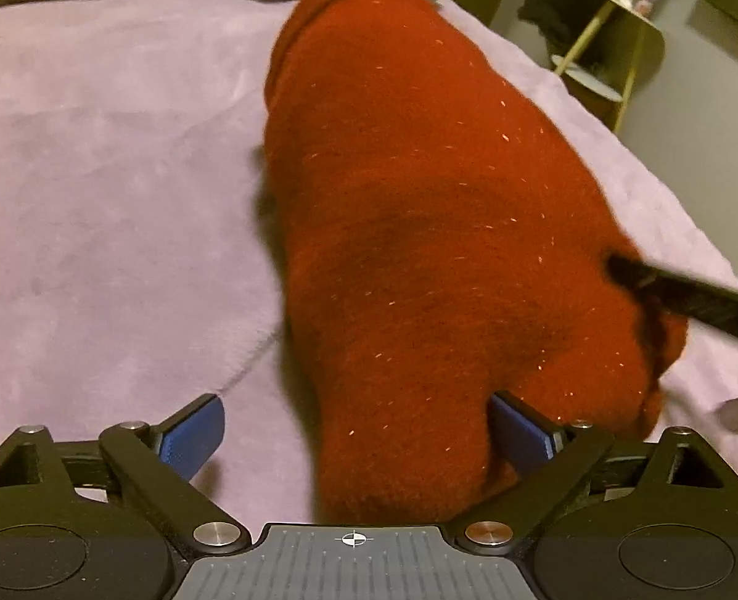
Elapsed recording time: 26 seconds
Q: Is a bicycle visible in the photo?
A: No, there is no bicycle visible in the photo.
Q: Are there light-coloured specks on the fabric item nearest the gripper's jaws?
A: Yes, small light-coloured specks are scattered over the fabric.
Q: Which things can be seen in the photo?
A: Red fabric item, pale purple bedding, gripper with blue pads, dark bar-shaped object, rack or small stand, wall
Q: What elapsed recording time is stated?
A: The stated elapsed recording time is 26 seconds.
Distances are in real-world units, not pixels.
Q: How far is the spot at (68, 225) located from the spot at (194, 141)?
A: 11.8 cm.
